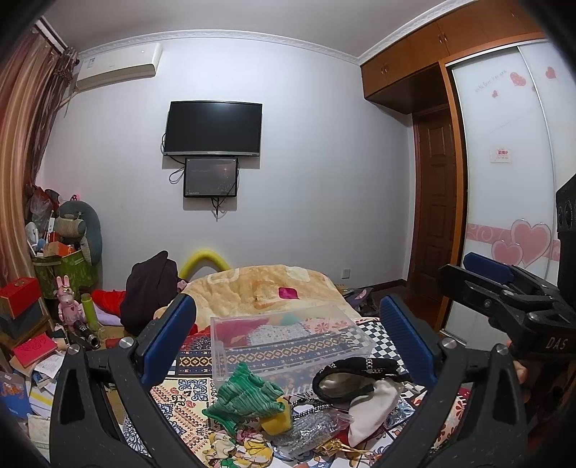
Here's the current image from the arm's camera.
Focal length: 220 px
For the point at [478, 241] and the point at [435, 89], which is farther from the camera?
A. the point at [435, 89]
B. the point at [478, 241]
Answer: A
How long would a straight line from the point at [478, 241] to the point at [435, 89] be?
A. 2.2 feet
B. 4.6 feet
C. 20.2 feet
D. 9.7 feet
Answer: B
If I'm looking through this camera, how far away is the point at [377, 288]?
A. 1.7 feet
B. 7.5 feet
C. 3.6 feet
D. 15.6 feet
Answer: B
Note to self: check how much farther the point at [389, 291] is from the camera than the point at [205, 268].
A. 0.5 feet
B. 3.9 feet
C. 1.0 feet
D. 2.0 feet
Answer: D
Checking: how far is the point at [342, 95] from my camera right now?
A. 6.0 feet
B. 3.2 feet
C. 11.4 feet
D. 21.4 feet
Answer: A
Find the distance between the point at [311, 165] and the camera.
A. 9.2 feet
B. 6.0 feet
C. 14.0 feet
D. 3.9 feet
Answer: B
